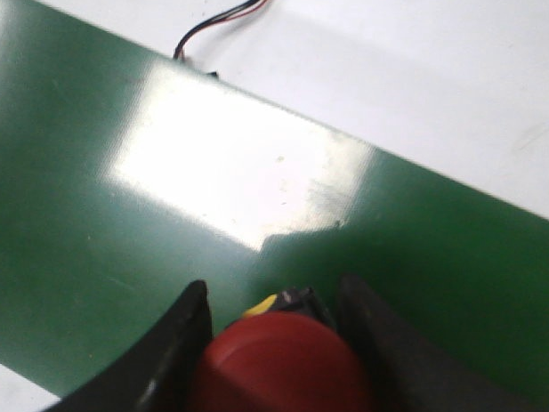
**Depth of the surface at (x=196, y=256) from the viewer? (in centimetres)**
18.6

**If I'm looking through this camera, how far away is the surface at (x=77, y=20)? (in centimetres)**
19.8

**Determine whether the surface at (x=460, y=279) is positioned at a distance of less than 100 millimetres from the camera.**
No

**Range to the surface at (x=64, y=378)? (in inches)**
7.3

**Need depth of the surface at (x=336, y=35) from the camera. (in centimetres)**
26.7

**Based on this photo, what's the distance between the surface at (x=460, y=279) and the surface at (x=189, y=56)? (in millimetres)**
200

